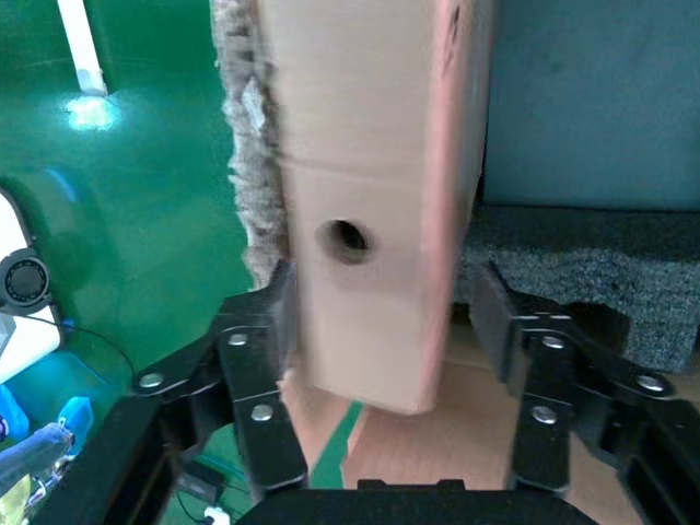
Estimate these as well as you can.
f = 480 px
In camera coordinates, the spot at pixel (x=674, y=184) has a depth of 13 inches.
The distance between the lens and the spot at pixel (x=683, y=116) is 12 inches.
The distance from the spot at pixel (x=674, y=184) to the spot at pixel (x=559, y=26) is 5 inches.
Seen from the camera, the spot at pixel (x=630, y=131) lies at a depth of 13 inches.
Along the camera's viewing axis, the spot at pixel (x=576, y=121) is 13 inches out.
